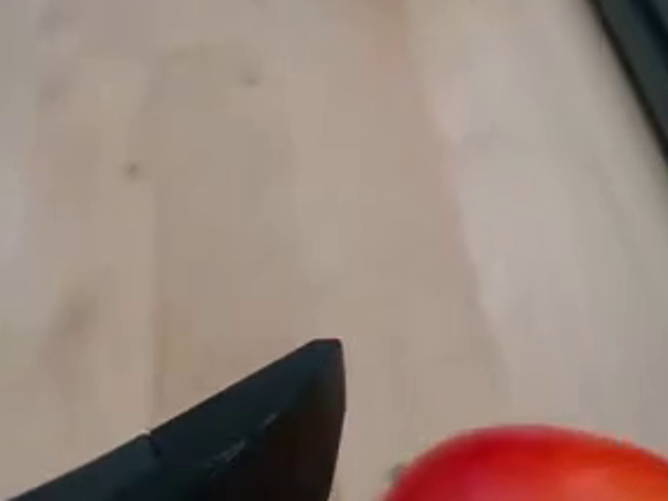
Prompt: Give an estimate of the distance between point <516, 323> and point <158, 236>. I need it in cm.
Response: 12

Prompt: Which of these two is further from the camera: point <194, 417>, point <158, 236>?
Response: point <158, 236>

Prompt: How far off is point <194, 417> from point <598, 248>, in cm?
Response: 15

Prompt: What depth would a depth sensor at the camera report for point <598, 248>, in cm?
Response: 21

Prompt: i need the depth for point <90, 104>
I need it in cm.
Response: 30

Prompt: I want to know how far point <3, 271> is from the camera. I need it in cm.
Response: 27

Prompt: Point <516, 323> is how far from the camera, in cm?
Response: 20

